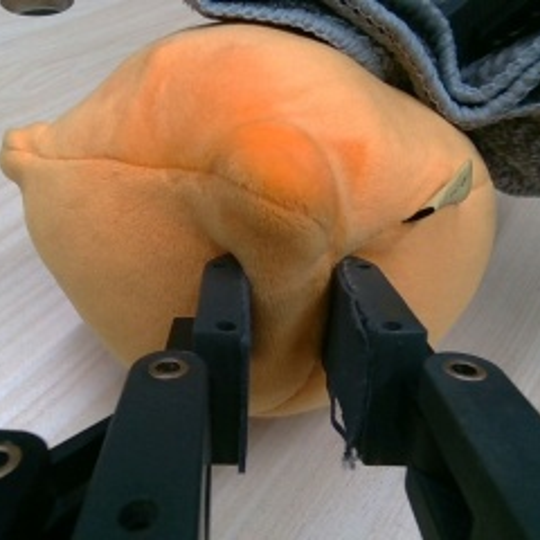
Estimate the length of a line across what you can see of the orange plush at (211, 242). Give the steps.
True span ≈ 10.6 cm
Endpoints: (86, 320), (428, 108)
Apparent span = √((428 - 86)² + (320 - 108)²) = 402 px
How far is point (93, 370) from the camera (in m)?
0.176
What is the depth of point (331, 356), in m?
0.095
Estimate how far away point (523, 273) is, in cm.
23.0
